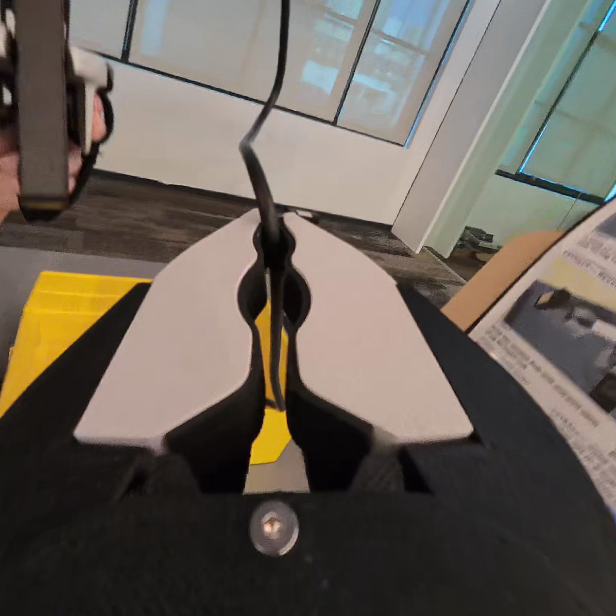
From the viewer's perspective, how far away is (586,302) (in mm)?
385

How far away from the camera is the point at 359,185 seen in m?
3.394

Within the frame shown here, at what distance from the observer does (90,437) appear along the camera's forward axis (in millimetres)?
67

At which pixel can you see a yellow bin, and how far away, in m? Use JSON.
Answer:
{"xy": [69, 310], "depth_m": 0.495}

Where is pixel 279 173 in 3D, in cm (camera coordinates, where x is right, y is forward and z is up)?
(-23.1, 304.9, 107.8)

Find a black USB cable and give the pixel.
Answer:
[283,11]

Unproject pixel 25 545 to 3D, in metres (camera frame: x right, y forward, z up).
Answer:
(-0.036, 0.056, -0.029)

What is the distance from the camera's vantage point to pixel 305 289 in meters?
0.095

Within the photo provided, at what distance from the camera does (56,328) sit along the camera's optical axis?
50.1 cm

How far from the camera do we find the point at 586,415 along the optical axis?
0.365 metres

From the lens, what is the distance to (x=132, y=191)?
8.437 feet

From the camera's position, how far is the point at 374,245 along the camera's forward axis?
11.021 feet
